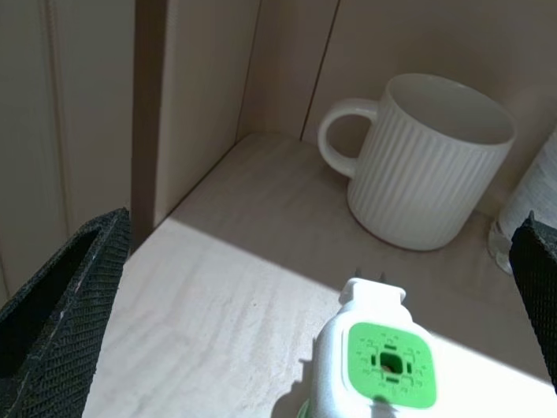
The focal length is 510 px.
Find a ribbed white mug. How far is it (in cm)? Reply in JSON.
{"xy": [440, 138], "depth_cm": 30.2}
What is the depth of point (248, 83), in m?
0.382
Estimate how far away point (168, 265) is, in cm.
30.5
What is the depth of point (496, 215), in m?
0.412
